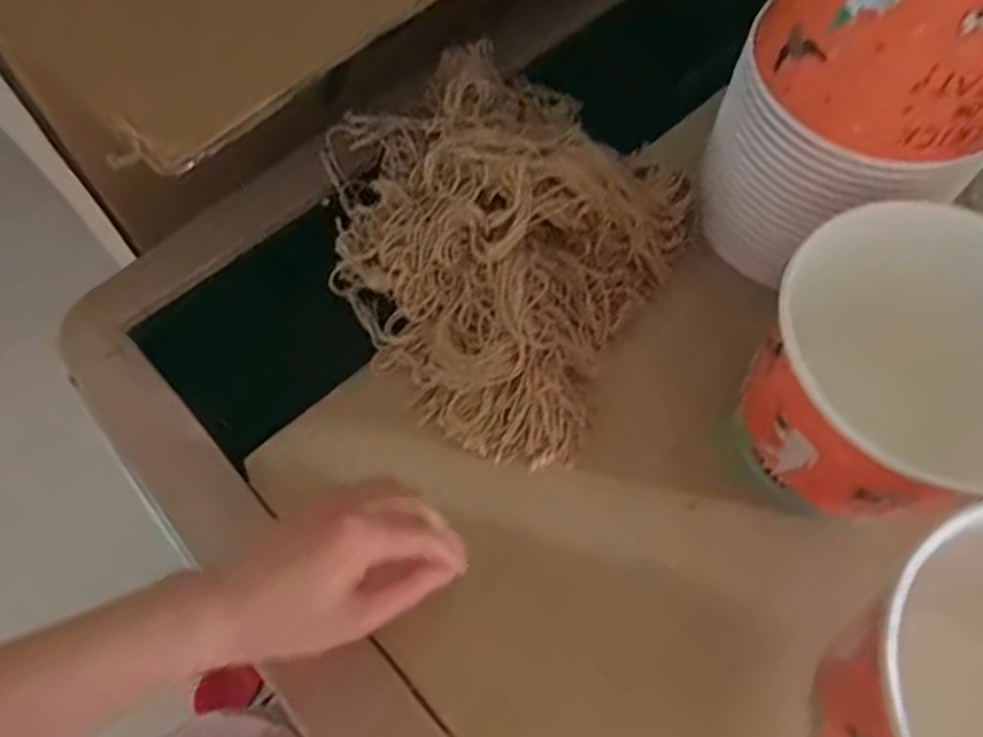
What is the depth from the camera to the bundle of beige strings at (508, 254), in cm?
50.4
